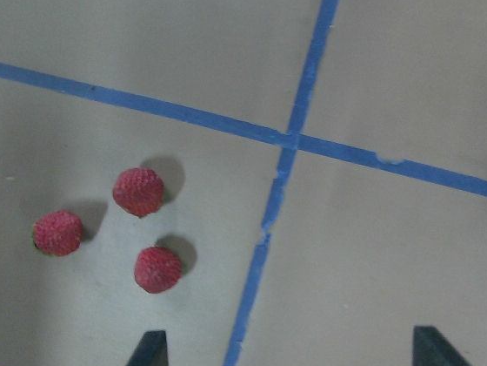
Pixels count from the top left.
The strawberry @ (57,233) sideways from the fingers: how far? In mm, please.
143 mm left

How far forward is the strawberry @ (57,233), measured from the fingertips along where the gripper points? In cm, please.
10.3 cm

